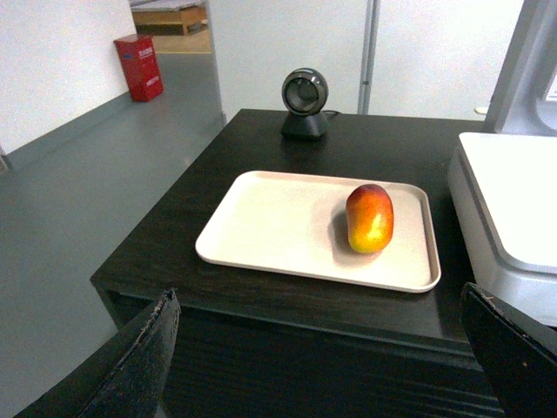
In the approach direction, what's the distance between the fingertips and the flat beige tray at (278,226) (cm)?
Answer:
Around 34.6 cm.
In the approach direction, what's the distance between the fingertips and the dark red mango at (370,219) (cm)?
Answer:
Around 28.8 cm.
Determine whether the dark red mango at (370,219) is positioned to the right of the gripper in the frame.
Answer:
Yes.
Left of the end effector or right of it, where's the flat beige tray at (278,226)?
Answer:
Left.
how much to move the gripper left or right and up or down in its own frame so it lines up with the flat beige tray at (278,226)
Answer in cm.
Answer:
Left by 1.7 cm, then down by 19.5 cm.
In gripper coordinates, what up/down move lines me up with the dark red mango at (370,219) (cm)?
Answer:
Down by 14.8 cm.
